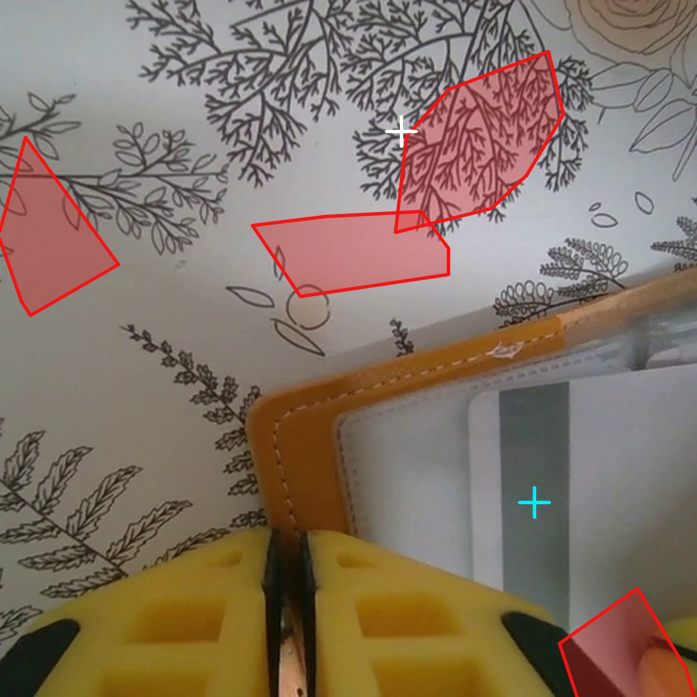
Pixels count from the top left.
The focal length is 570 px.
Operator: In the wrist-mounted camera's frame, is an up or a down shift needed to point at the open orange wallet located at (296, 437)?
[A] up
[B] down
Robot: [A] up
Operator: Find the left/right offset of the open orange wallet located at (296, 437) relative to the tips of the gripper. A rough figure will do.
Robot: right 1 millimetre
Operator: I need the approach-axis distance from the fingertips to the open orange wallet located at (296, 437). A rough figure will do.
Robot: 6 millimetres
